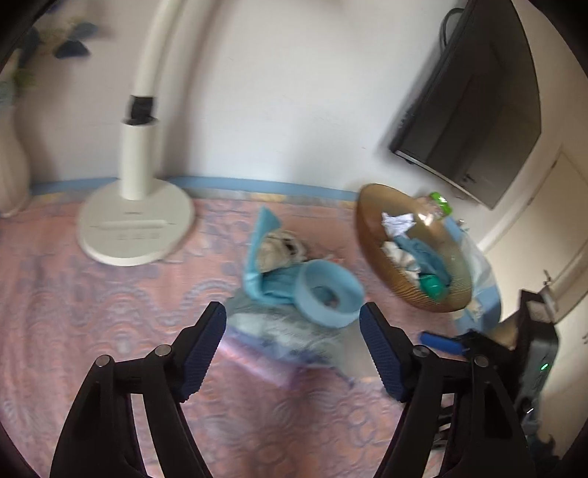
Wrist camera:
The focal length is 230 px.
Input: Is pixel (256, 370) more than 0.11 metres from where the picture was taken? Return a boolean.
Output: true
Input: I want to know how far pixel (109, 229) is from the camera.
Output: 19 centimetres
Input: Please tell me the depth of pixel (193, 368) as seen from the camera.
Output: 7 centimetres
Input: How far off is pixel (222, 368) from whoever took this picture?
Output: 17 centimetres
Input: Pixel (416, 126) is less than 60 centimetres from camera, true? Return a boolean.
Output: true
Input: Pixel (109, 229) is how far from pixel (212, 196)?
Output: 16 centimetres
